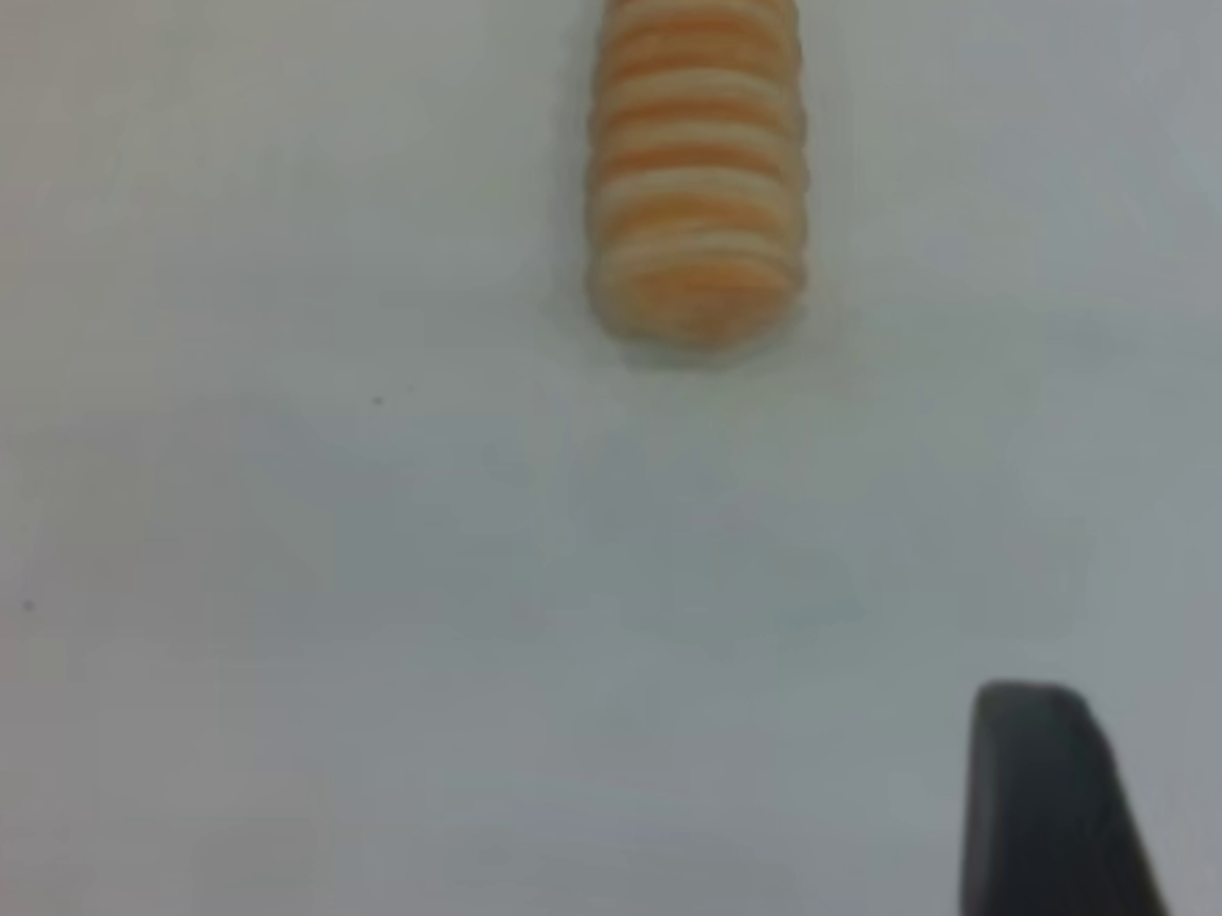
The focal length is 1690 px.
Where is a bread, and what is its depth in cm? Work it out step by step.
Pixel: (700, 176)
Opposite edges: (591, 137), (803, 137)
Size in the image = 803 − 591 = 212 px
True size ≈ 6.1 cm
Distance = focal length × true size ÷ size in the image = 1690 × 6.1 ÷ 212 = 48.6 cm
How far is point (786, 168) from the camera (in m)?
0.479
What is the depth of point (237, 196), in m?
0.505
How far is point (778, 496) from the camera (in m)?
0.466
